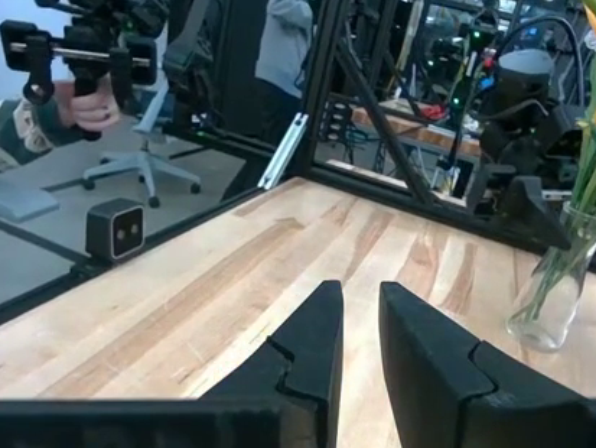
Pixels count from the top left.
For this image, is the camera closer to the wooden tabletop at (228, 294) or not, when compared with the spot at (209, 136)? yes
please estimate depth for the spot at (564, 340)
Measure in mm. Maybe 480 millimeters.
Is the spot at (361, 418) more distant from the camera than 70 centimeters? no
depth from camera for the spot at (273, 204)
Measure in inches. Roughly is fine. Depth: 26 inches.
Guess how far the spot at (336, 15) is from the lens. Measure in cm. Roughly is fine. The depth is 73 centimeters.
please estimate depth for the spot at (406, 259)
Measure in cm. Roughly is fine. It's 59 centimeters away.
